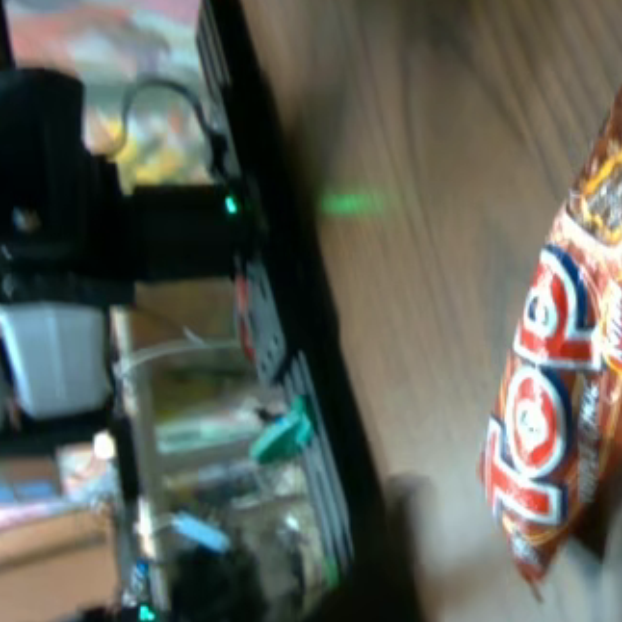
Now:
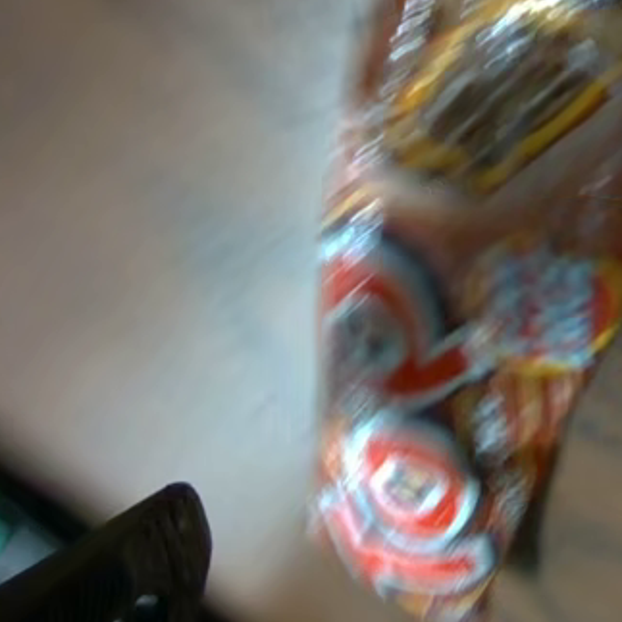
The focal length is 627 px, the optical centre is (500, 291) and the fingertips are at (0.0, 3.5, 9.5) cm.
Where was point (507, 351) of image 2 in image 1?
[612, 354]
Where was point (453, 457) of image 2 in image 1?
[560, 413]
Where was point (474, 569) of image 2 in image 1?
[547, 512]
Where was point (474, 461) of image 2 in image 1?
[572, 424]
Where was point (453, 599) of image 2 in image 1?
[527, 528]
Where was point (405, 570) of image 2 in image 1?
[512, 488]
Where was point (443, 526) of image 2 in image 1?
[539, 463]
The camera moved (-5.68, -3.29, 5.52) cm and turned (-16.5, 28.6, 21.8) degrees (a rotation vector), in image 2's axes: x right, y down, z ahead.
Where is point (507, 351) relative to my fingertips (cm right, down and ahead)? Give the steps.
Match in image 1: (612, 354)
Lens distortion: small
With the camera's turn undone = (612, 354) rotated by (16.5, -28.6, -21.8) degrees = (275, 185)
Parallax in x = 275 - 507 = -232 px
Pixels from centre = 275 - 500 = -225 px
Depth = (focal length · move right - pixels from centre · move ahead) / parallax = (627 · (-5.68) - (-225) · 5.52) / (-232) = (-3561.36 - (-1242)) / (-232) = -2319.36 / (-232) = 10.0 cm
Right of the camera = (x - centre x) · depth / focal length = (507 - 500) · 10.0 / 627 = 0.1 cm
Down from the camera = (y - centre y) · depth / focal length = (351 - 291) · 10.0 / 627 = 1.0 cm
From the fingertips = (right, down, depth) - fingertips = (0.1, 1.0, 10.0) - (0.0, 3.5, 9.5) = (0.1, -2.5, 0.5) cm
Is that point where the fingertips would close? no
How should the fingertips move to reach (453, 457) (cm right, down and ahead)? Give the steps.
Match in image 1: (560, 413)
Lens distortion: small
With the camera's turn undone = (560, 413) rotated by (16.5, -28.6, -21.8) degrees = (248, 264)
Parallax in x = 248 - 453 = -205 px
Pixels from centre = 248 - 500 = -252 px
Depth = (focal length · move right - pixels from centre · move ahead) / parallax = (627 · (-5.68) - (-252) · 5.52) / (-205) = (-3561.36 - (-1391.04)) / (-205) = -2170.32 / (-205) = 10.6 cm
Right of the camera = (x - centre x) · depth / focal length = (453 - 500) · 10.6 / 627 = -0.8 cm
Down from the camera = (y - centre y) · depth / focal length = (457 - 291) · 10.6 / 627 = 2.8 cm
From the fingertips = (right, down, depth) - fingertips = (-0.8, 2.8, 10.6) - (0.0, 3.5, 9.5) = (-0.8, -0.7, 1.1) cm
Is that point where the fingertips would close? maybe
